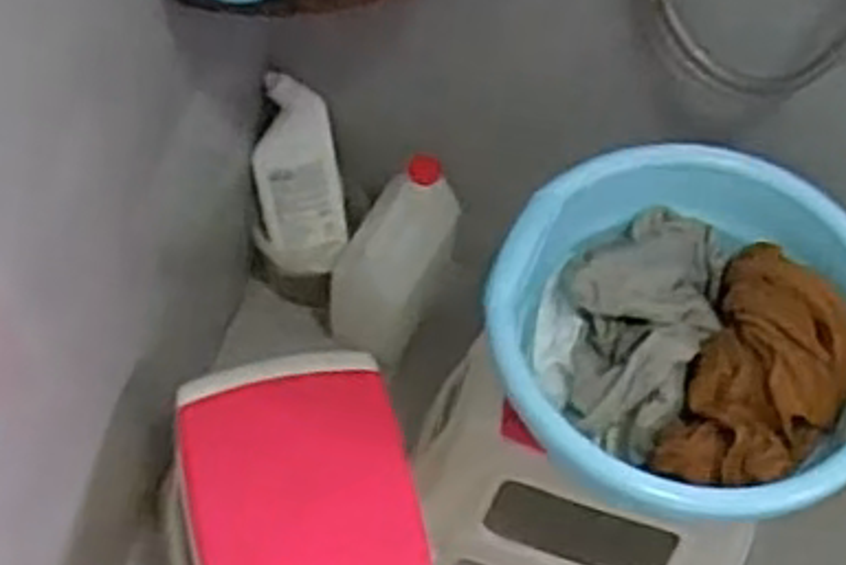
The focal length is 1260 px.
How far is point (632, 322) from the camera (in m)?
1.07
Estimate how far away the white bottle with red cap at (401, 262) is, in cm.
144.2
